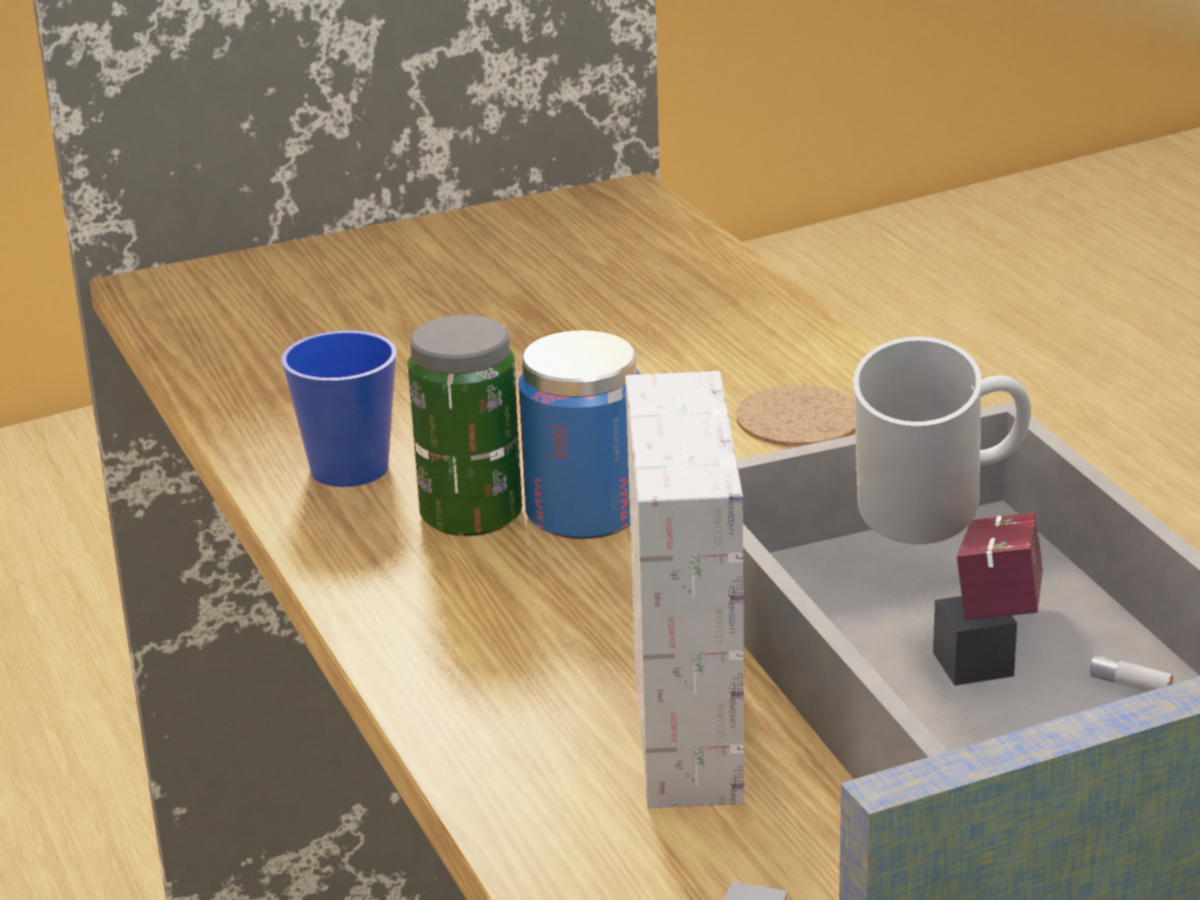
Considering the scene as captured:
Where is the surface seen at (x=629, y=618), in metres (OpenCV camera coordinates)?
(0.020, 0.113, 1.602)

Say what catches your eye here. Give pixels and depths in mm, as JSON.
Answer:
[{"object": "cup", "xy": [343, 404], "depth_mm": 1737}, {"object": "mug", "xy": [929, 458], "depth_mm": 1515}]

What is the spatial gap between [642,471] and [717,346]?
2.109ft

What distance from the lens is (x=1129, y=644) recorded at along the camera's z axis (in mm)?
1548

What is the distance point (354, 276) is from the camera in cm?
213.1

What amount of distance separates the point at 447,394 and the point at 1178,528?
1947 millimetres

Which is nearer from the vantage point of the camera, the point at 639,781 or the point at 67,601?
the point at 639,781

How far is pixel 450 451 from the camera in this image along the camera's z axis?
5.482ft

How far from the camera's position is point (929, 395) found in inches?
62.25

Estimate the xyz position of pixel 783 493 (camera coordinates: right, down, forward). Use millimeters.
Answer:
(127, 30, 1650)

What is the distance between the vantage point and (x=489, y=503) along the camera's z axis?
169.3 cm

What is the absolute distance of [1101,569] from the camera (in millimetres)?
1606

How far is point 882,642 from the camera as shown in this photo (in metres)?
1.560

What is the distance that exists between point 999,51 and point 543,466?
297.6 centimetres

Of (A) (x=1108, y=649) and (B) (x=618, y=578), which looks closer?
(A) (x=1108, y=649)

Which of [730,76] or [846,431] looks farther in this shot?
[730,76]

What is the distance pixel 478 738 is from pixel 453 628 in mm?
132

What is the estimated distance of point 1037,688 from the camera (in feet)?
4.941
